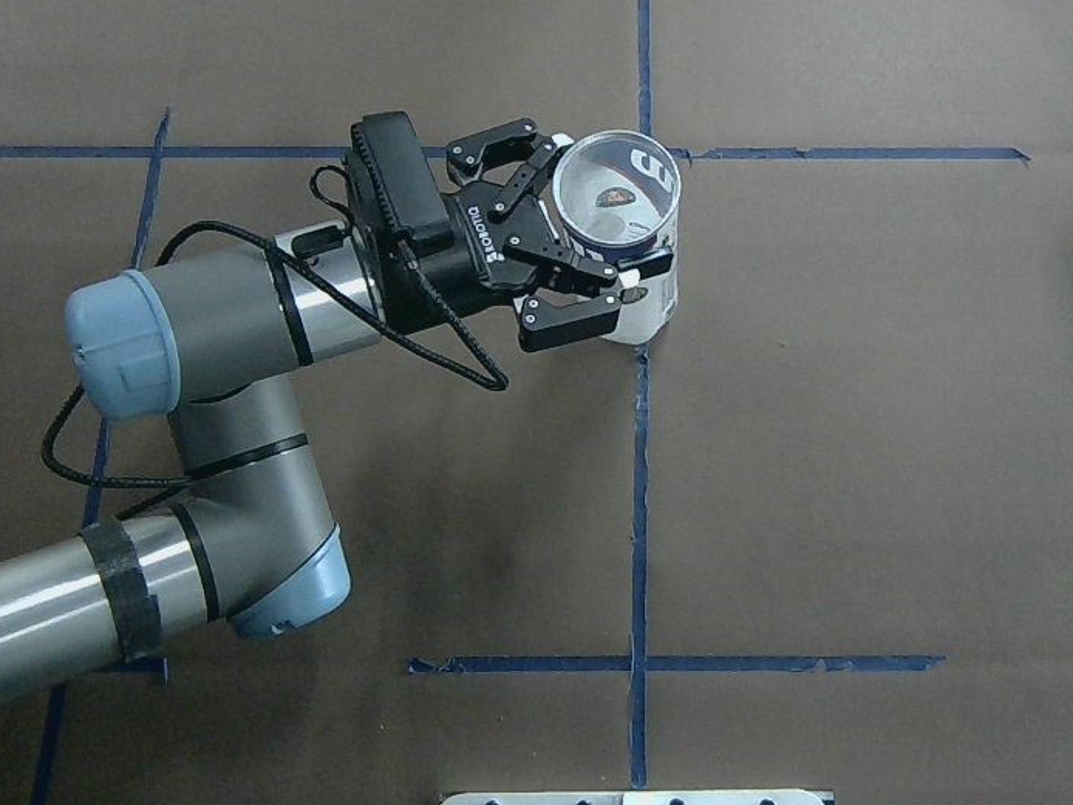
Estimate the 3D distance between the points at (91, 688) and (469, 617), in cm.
25.9
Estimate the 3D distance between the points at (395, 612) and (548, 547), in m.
0.116
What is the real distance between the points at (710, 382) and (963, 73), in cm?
35.3
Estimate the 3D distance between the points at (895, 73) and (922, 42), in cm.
4.0
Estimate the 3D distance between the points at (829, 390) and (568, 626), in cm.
26.0
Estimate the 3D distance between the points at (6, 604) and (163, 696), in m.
0.205
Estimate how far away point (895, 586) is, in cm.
78.1
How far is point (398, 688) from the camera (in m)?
0.752
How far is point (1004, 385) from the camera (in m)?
0.829
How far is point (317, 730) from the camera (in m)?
0.737
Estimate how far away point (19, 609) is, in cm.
57.2
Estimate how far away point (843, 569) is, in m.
0.782
